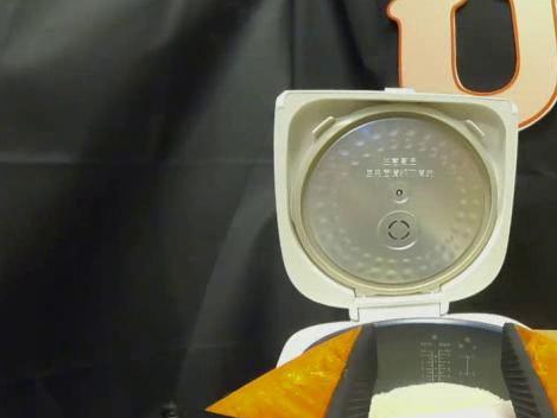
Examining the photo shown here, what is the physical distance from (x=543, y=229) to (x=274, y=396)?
20.42 inches

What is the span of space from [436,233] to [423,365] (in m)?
0.165

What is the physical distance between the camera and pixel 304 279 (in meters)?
0.376

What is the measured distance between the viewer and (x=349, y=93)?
0.317m

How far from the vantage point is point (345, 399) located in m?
0.106

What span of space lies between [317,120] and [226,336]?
0.535 m

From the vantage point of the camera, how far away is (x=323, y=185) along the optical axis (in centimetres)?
35.3

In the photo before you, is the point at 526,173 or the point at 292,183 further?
the point at 526,173

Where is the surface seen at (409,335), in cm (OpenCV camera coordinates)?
(12.0, 14.8, 34.9)

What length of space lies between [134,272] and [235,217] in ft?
0.746

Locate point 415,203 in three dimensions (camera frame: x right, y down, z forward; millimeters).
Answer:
(130, -5, 347)

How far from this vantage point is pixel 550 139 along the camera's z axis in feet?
1.352

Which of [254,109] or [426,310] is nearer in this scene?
[426,310]

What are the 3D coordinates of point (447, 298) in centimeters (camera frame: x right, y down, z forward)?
(17.0, 11.3, 36.5)

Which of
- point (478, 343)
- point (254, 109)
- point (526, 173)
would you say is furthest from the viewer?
point (254, 109)

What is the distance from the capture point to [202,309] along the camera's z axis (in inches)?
27.25

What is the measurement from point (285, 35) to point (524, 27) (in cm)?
53.3

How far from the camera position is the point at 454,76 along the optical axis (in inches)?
20.14

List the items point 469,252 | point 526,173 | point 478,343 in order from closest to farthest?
point 478,343
point 469,252
point 526,173

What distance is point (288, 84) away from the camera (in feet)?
2.562

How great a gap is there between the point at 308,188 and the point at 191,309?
449 millimetres

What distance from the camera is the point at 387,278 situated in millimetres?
374

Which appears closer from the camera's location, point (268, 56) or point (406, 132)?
point (406, 132)
